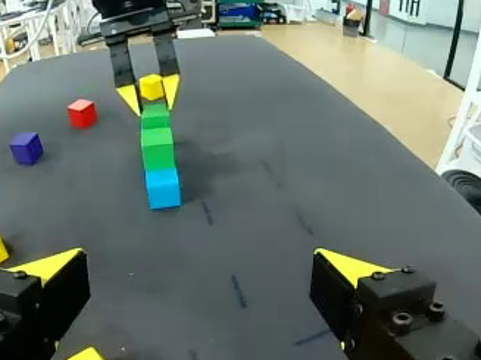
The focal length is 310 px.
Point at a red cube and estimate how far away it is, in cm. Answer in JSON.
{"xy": [81, 112], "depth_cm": 41.0}
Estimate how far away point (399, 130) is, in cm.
187.9
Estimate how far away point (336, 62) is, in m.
2.99
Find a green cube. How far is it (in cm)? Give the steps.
Pixel: (158, 141)
Opposite edges: (155, 128), (159, 169)
Apparent size = √((159 − 155)² + (169 − 128)²) = 41 px
Actual size ≈ 4.0 cm
Depth = focal length × actual size / apparent size = 310 × 4.0 / 41 = 30.2 cm
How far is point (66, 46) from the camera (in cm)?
288.7
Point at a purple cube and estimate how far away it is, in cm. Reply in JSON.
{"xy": [27, 144], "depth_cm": 33.7}
